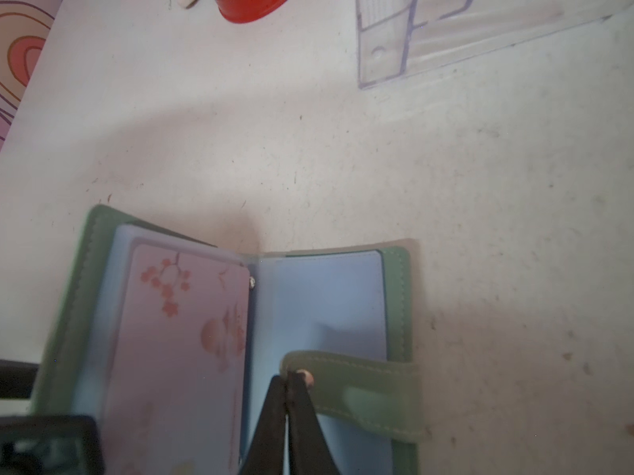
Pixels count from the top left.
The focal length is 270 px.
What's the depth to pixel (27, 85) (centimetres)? Its depth is about 38.2 centimetres.
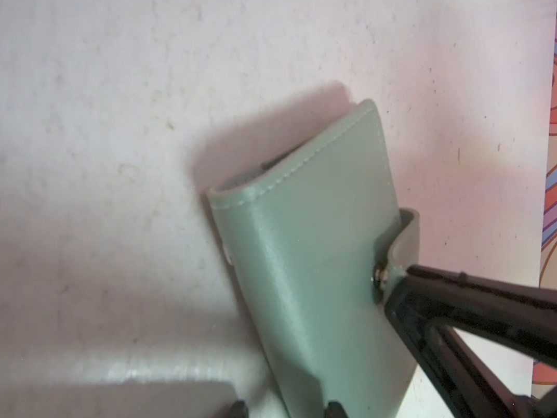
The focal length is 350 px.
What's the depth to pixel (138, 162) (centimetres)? Its depth is about 7.4 centimetres.
